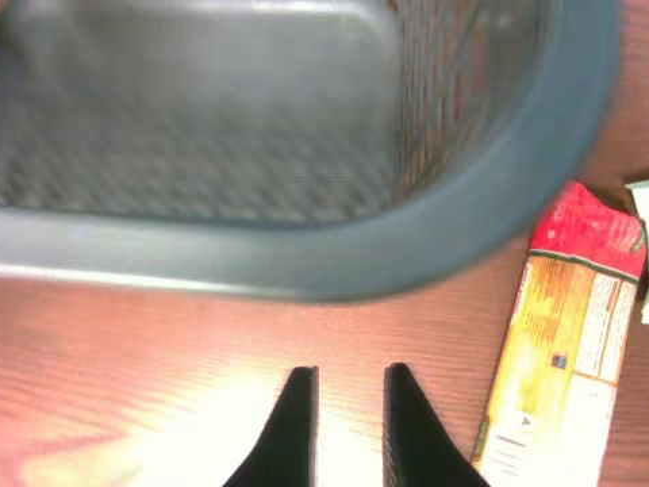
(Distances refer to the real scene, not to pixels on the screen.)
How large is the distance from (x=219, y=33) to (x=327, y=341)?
0.28m

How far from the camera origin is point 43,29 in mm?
403

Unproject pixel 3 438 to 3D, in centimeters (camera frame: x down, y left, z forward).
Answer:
(16.3, 26.7, 38.4)

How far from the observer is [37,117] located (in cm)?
39.1

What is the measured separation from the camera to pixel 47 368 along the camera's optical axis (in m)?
0.39

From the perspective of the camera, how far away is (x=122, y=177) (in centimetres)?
37.4

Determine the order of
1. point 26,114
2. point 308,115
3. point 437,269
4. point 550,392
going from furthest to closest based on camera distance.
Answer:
1. point 26,114
2. point 308,115
3. point 550,392
4. point 437,269

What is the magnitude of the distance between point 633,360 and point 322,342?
25.1cm

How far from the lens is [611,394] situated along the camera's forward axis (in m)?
0.31

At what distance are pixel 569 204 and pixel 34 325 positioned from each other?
0.46 meters

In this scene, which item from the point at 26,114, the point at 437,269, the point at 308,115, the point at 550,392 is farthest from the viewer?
the point at 26,114

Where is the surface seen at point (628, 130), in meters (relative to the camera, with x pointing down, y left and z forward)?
(-0.099, -0.266, 0.363)

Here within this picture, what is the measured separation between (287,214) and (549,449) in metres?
0.26

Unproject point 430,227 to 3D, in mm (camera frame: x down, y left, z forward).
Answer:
(-3, -22, 90)

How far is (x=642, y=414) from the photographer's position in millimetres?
324

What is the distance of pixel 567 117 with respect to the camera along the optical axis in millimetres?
91

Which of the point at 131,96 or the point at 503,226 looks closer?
the point at 503,226

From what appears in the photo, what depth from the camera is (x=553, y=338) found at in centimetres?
31.5

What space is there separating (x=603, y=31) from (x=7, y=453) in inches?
19.23

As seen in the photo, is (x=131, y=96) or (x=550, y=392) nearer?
(x=550, y=392)

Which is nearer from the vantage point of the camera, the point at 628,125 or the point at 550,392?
the point at 550,392

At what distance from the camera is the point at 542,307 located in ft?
1.05

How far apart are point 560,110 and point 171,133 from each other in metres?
0.34
